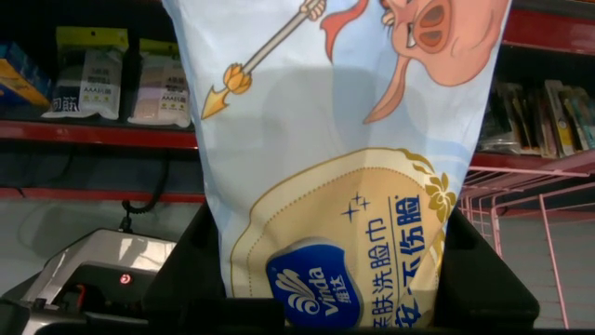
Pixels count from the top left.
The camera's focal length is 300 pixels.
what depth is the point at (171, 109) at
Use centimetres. Close to 67.1 cm.
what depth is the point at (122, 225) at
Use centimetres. Close to 99.5 cm.
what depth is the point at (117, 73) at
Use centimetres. Close to 67.9 cm.
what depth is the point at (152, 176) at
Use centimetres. Close to 102.0 cm.
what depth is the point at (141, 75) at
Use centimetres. Close to 69.5 cm.
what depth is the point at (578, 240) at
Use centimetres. Close to 125.9 cm.
